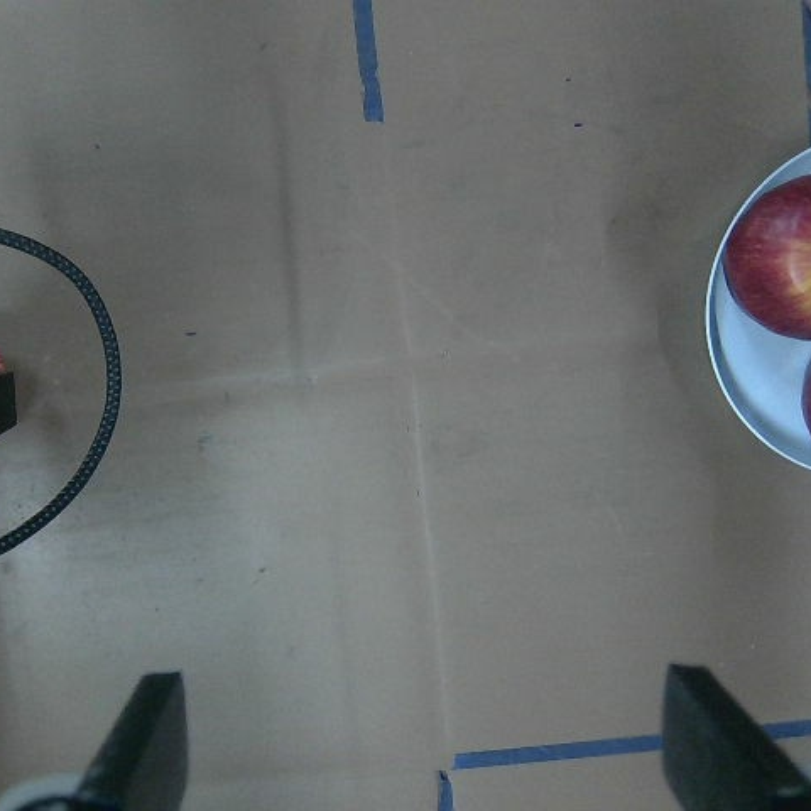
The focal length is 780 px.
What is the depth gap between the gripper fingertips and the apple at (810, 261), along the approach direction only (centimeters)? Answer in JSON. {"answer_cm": 20.5}
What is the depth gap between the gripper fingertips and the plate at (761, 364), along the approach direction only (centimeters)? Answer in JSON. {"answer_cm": 26.8}
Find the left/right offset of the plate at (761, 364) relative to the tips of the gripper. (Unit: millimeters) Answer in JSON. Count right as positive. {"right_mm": 203}
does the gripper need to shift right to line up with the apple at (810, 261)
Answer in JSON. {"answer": true}
